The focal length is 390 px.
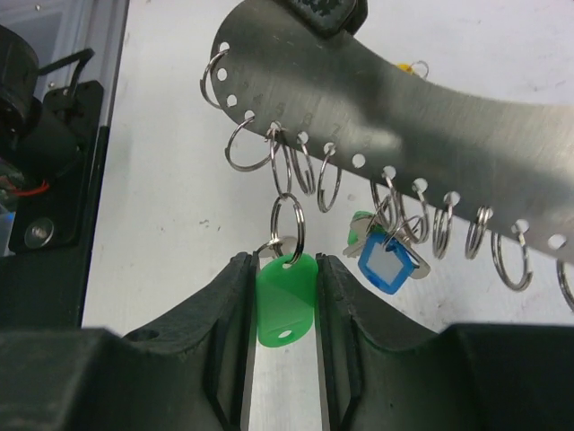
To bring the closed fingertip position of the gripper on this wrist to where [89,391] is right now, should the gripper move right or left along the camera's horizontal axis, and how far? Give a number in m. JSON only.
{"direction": "left", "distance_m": 0.016}

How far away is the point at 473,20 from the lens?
1.258 ft

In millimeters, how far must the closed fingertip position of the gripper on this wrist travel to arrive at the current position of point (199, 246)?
203

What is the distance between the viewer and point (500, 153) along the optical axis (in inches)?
4.21

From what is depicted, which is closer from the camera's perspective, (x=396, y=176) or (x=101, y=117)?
(x=396, y=176)

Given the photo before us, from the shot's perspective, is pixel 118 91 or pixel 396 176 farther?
pixel 118 91

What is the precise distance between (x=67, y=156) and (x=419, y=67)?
0.353 m

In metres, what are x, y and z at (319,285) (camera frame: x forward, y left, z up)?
(0.124, -0.010, -0.022)

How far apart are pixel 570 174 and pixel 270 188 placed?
0.865 ft

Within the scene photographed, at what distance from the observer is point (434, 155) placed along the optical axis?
11.4 cm

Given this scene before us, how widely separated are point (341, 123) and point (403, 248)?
0.065m

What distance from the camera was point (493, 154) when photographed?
0.108 meters

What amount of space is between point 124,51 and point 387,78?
0.450 meters

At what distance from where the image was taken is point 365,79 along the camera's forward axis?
116 millimetres

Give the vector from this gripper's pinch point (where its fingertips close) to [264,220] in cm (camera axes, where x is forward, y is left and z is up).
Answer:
(18.6, 1.9, 1.4)

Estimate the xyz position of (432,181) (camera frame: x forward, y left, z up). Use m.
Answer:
(0.117, -0.044, 0.010)

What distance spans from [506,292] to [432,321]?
0.056 m

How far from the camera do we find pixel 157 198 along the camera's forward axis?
0.368 m

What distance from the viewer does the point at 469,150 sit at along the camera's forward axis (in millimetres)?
110

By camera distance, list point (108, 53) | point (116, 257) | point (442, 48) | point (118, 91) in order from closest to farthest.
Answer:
point (116, 257)
point (442, 48)
point (118, 91)
point (108, 53)

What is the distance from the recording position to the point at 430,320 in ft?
0.903

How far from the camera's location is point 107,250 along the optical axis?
355mm

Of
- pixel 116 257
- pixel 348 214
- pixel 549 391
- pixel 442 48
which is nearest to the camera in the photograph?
pixel 549 391

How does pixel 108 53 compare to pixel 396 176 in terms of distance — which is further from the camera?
pixel 108 53

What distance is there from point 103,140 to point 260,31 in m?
0.345

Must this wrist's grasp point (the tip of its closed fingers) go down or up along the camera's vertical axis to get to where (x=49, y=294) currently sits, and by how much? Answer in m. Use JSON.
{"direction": "down", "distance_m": 0.052}

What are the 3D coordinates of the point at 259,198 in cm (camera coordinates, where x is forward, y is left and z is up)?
(34.5, 2.4, 1.5)
